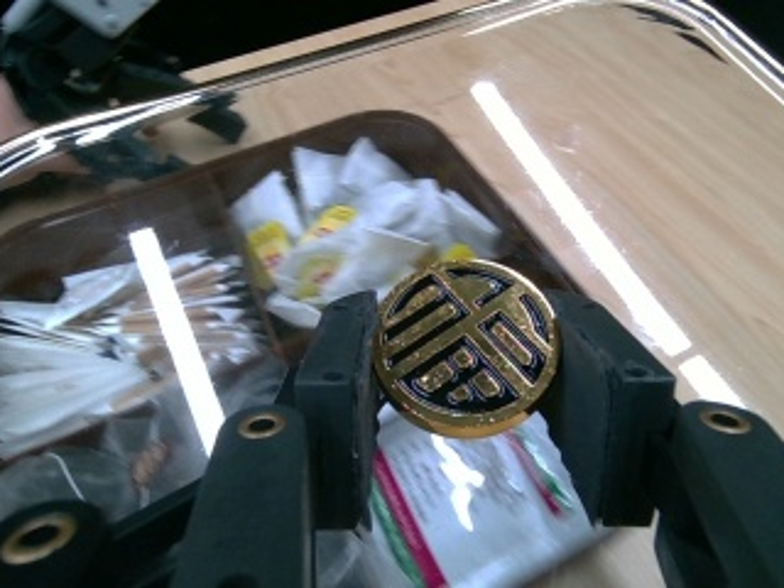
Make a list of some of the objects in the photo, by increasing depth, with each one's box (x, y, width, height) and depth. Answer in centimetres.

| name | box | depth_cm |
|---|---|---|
| white yellow packet | [265, 292, 56, 39] | 24.5 |
| white yellow packet | [274, 228, 86, 76] | 25.8 |
| white yellow packet | [321, 228, 115, 73] | 26.3 |
| white yellow packet | [441, 191, 61, 69] | 27.6 |
| white yellow packet | [355, 179, 93, 68] | 27.7 |
| white yellow packet | [299, 203, 61, 40] | 28.0 |
| white yellow packet | [230, 172, 74, 115] | 28.9 |
| white yellow packet | [292, 147, 61, 78] | 30.3 |
| white yellow packet | [338, 137, 74, 57] | 31.0 |

